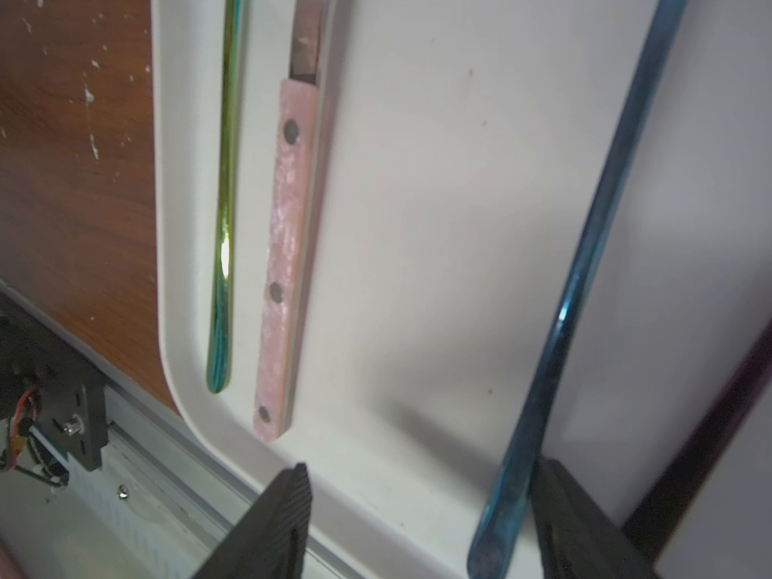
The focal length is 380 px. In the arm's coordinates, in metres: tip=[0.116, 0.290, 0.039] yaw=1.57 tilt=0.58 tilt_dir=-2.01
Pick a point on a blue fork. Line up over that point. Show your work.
Blue fork: pixel (611, 169)
Going straight down, the gripper lands at: (431, 441)
Gap right in the image: about 0.038 m
Gap up in the image: about 0.072 m
Image right, in the arm's axes = (cos(yaw), sin(yaw)) = (cos(1.57), sin(1.57)) = (0.001, 1.000)
Image up, in the arm's axes = (-sin(yaw), cos(yaw)) = (-1.000, 0.001)
Move = gap right * image right + gap up * image up = 0.038 * (0.001, 1.000) + 0.072 * (-1.000, 0.001) = (-0.072, 0.038) m
Target = tip + move = (0.116, 0.290) + (-0.072, 0.038) = (0.044, 0.328) m
Distance to move = sqrt((-0.072)^2 + 0.038^2) = 0.081 m
Lined up to begin with (within 0.02 m)? 0.081 >= 0.02, so no
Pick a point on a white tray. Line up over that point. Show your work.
White tray: pixel (435, 196)
Going straight down, the gripper lands at: (431, 441)
Gap right in the image: about 0.000 m
Gap up in the image: about 0.066 m
Image right, in the arm's axes = (cos(yaw), sin(yaw)) = (cos(1.57), sin(1.57)) = (0.001, 1.000)
Image up, in the arm's axes = (-sin(yaw), cos(yaw)) = (-1.000, 0.001)
Move = gap right * image right + gap up * image up = 0.000 * (0.001, 1.000) + 0.066 * (-1.000, 0.001) = (-0.066, 0.000) m
Target = tip + move = (0.116, 0.290) + (-0.066, 0.000) = (0.050, 0.290) m
Distance to move = sqrt((-0.066)^2 + 0.000^2) = 0.066 m
Lined up to begin with (within 0.02 m)? 0.066 >= 0.02, so no
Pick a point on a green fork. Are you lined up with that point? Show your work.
Green fork: pixel (227, 169)
Going straight down, the gripper lands at: (431, 441)
Gap right in the image: about -0.075 m
Gap up in the image: about 0.073 m
Image right, in the arm's axes = (cos(yaw), sin(yaw)) = (cos(1.57), sin(1.57)) = (0.001, 1.000)
Image up, in the arm's axes = (-sin(yaw), cos(yaw)) = (-1.000, 0.001)
Move = gap right * image right + gap up * image up = -0.075 * (0.001, 1.000) + 0.073 * (-1.000, 0.001) = (-0.073, -0.075) m
Target = tip + move = (0.116, 0.290) + (-0.073, -0.075) = (0.043, 0.215) m
Distance to move = sqrt((-0.073)^2 + (-0.075)^2) = 0.105 m
Lined up (within 0.02 m)? 0.105 >= 0.02, so no
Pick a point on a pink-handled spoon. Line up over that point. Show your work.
Pink-handled spoon: pixel (286, 259)
Going straight down, the gripper lands at: (431, 441)
Gap right in the image: about -0.044 m
Gap up in the image: about 0.048 m
Image right, in the arm's axes = (cos(yaw), sin(yaw)) = (cos(1.57), sin(1.57)) = (0.001, 1.000)
Image up, in the arm's axes = (-sin(yaw), cos(yaw)) = (-1.000, 0.001)
Move = gap right * image right + gap up * image up = -0.044 * (0.001, 1.000) + 0.048 * (-1.000, 0.001) = (-0.048, -0.044) m
Target = tip + move = (0.116, 0.290) + (-0.048, -0.044) = (0.068, 0.246) m
Distance to move = sqrt((-0.048)^2 + (-0.044)^2) = 0.065 m
Lined up to begin with (within 0.02 m)? 0.065 >= 0.02, so no
